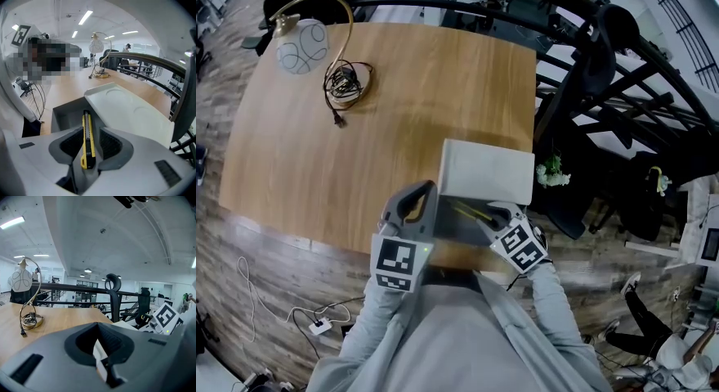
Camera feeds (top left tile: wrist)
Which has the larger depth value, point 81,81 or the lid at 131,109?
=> point 81,81
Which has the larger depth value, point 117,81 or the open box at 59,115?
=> point 117,81
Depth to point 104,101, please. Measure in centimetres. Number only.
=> 15.8
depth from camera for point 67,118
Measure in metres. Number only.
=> 0.184
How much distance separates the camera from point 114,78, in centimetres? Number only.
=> 50.3
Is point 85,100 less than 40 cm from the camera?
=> Yes.
